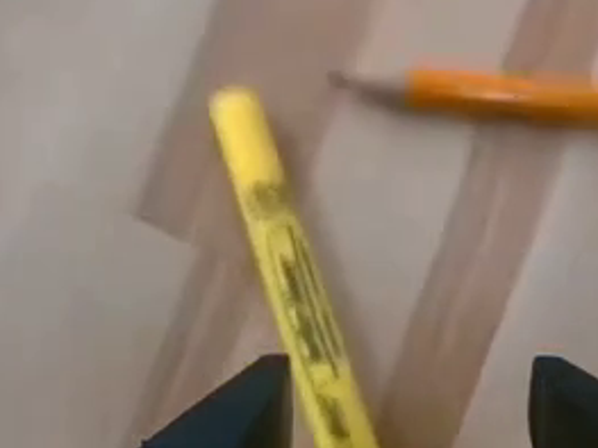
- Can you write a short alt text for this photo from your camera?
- A blurry close-up of a yellow marker and an orange pencil on a pale surface with brownish bands, with dark gripper fingers at the bottom edge.
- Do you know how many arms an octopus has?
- An octopus has eight arms.
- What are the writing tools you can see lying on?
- A pale surface with brownish stripes
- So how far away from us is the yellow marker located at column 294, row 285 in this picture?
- About 133 millimeters.
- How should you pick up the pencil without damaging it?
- Grip it gently around the middle of its shaft, keeping clear of the pointed tip.
